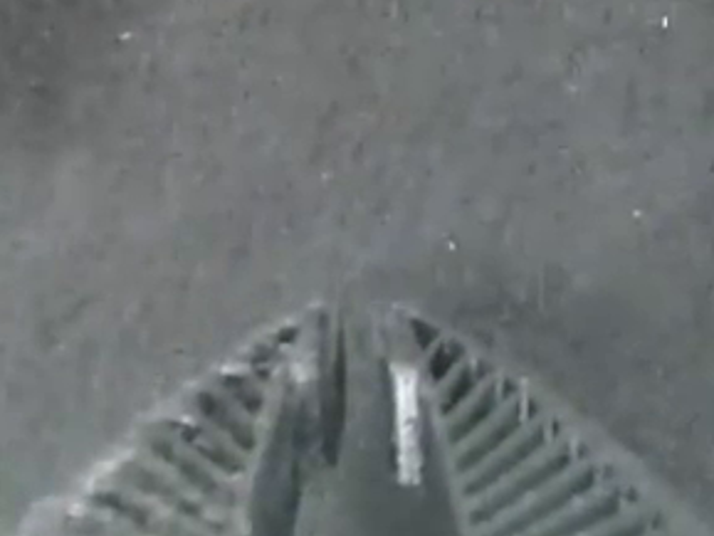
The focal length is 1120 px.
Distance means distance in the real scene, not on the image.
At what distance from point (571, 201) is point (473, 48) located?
0.090 ft

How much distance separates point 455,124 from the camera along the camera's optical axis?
16.4 cm

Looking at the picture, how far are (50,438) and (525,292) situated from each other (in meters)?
0.067

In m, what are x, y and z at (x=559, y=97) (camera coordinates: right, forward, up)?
(0.031, 0.166, 0.026)

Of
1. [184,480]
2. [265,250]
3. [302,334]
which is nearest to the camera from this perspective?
[184,480]

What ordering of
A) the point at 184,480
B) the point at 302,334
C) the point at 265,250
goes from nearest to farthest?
the point at 184,480
the point at 302,334
the point at 265,250

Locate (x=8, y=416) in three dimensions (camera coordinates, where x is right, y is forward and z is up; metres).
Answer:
(-0.045, 0.150, -0.019)

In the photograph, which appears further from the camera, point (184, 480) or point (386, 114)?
point (386, 114)

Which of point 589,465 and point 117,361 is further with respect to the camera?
point 117,361

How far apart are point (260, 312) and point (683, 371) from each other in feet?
0.204

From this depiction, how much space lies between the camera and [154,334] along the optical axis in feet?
0.505

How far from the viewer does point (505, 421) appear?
111 millimetres

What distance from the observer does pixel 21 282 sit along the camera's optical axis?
153 mm

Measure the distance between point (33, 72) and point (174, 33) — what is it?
0.065ft

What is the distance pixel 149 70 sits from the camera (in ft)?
0.522

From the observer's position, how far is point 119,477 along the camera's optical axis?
103 millimetres

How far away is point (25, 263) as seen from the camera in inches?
6.04

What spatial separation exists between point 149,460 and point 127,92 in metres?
0.069

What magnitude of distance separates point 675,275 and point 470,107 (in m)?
0.040

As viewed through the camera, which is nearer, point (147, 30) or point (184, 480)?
point (184, 480)

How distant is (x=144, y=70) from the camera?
15.9 centimetres

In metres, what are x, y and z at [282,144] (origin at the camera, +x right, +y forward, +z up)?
(-0.011, 0.160, 0.018)

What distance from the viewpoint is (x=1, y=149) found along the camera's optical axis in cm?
15.5
